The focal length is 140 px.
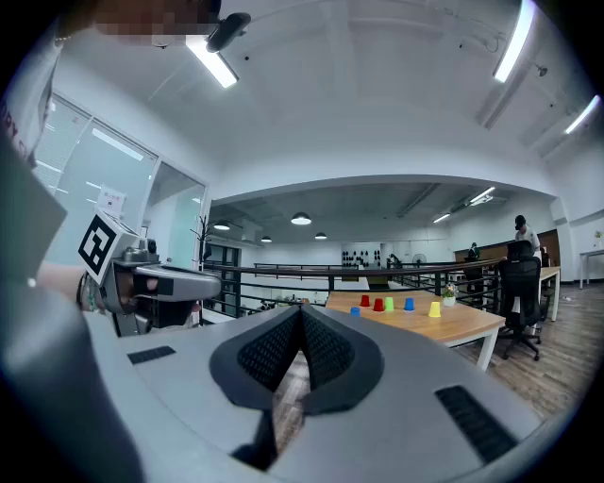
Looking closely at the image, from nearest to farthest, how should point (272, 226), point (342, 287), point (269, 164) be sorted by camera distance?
1. point (269, 164)
2. point (342, 287)
3. point (272, 226)

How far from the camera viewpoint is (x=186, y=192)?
2.24 m

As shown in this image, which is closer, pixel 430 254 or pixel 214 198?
pixel 214 198

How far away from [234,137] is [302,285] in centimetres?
623.7

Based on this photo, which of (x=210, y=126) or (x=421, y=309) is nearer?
(x=421, y=309)

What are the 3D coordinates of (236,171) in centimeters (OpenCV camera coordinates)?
(-120.3, -121.2, 233.4)

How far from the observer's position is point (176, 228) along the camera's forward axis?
2.16 meters

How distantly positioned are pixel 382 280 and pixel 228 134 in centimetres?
789.9

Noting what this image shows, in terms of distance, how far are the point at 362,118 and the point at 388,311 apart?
267.1 centimetres

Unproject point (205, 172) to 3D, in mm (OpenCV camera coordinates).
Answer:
(-1735, -1171, 2135)

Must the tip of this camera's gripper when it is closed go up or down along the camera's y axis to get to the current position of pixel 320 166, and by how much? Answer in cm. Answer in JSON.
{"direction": "up", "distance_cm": 102.5}

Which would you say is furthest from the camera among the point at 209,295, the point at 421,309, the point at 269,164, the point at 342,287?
the point at 342,287

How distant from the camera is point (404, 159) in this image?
1.51 m

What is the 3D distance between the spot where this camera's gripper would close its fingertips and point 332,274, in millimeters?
1560

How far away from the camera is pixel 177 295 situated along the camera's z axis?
123 mm

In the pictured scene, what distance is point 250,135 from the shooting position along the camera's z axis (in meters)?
2.44

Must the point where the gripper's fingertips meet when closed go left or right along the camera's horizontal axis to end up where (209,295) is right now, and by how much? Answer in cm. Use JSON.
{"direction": "left", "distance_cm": 10.4}

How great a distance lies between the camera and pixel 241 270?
6.414ft

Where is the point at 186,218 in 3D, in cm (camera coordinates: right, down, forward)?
(-205.6, -34.3, 211.7)

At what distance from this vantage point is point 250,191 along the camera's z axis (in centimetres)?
207.9

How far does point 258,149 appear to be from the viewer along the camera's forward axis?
2.31 meters

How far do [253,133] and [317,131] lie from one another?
1357mm

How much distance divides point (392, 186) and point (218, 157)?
4771 millimetres

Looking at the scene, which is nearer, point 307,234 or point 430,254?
point 430,254

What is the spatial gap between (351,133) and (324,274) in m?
2.08

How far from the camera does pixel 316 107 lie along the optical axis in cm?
203.6

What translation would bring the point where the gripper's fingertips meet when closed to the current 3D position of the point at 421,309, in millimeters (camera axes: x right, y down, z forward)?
(774, 414, 602)
